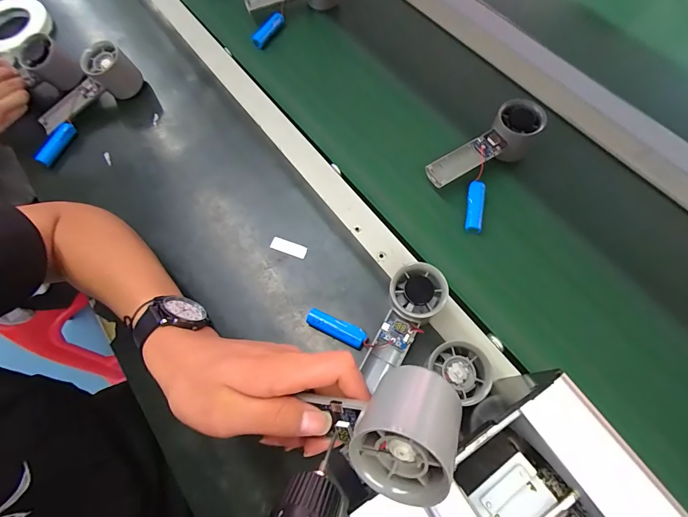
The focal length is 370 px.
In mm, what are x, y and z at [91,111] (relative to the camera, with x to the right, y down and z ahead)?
(-365, -213, 528)

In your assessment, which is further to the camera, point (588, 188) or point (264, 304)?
point (588, 188)

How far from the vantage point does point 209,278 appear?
447mm

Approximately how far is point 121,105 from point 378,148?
1.273 feet

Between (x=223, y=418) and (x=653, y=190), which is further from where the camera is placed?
(x=653, y=190)

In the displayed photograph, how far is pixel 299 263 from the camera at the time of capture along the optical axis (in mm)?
442

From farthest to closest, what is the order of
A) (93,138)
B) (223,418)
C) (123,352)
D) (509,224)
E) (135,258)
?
(93,138) > (509,224) > (123,352) > (135,258) > (223,418)

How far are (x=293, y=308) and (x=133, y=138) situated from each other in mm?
353

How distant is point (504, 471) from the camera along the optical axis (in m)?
0.246

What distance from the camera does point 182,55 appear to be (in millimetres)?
589

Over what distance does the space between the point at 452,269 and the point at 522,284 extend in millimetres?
86

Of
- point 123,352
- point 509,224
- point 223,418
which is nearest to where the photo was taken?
point 223,418

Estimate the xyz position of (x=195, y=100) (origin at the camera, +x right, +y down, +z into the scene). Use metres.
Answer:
(-0.226, -0.241, 0.557)

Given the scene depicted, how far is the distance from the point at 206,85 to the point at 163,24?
0.157m

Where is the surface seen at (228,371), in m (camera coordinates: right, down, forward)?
(-0.074, 0.072, 0.234)

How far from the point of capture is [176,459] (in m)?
0.364

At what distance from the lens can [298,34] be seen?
59.4 centimetres

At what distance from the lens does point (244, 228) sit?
0.462 metres

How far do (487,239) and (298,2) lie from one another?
1.622 ft

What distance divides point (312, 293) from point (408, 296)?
120mm

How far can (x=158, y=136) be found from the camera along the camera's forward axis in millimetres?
534

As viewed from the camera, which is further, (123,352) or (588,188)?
(588,188)

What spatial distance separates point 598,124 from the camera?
1.654 ft
